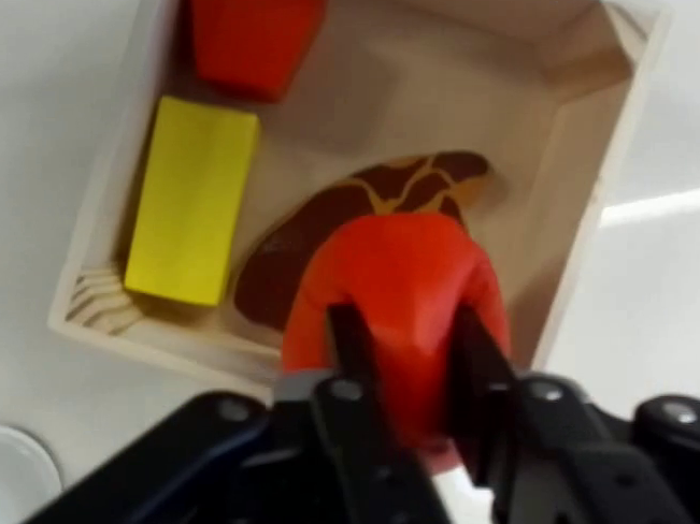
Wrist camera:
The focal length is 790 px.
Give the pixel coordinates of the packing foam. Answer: I can't tell, because I don't see any packing foam.
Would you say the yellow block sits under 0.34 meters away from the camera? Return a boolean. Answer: true
